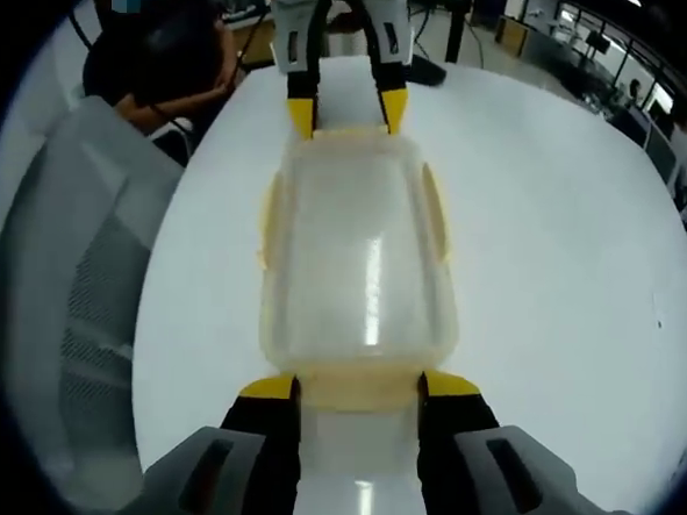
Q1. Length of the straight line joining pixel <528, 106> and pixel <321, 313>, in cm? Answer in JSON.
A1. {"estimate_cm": 43.8}

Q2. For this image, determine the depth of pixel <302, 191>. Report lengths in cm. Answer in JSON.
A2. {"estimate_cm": 17.0}

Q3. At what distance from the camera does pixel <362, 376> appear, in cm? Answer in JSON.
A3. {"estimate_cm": 11.3}

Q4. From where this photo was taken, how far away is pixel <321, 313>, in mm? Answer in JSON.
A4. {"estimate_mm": 132}

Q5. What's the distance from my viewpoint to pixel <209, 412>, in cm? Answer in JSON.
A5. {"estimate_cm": 12.7}

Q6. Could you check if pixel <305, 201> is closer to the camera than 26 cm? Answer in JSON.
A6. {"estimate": true}

